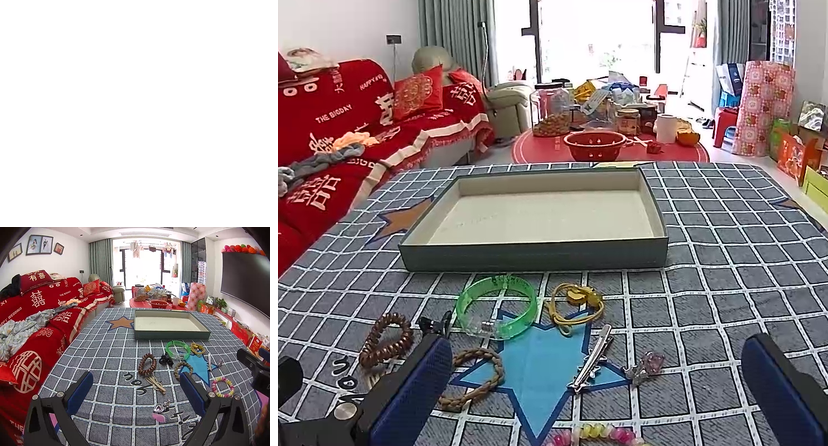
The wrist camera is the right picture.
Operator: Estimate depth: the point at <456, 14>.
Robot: 118.0 in
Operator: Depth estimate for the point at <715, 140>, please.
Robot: 103.0 in
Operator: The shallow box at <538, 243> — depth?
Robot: 13.1 in
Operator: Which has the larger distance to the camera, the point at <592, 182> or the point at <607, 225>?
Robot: The point at <592, 182>
